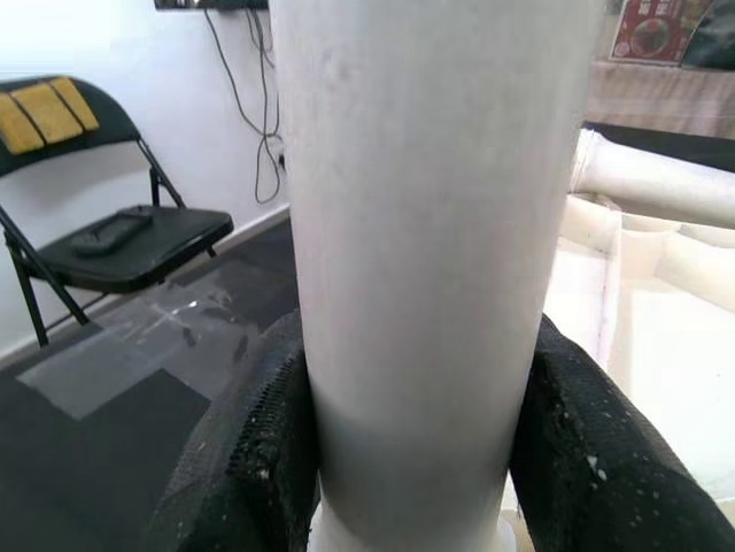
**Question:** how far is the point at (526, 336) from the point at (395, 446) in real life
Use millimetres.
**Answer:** 24 millimeters

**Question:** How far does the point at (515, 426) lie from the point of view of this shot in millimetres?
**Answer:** 72 millimeters

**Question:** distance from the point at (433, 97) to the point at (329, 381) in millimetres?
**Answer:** 39 millimeters

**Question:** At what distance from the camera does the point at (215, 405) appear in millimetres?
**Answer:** 67 millimeters

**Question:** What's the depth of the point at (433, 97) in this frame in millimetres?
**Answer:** 48 millimeters

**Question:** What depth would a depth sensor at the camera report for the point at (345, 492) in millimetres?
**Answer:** 75 millimeters

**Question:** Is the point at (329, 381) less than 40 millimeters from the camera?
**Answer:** no

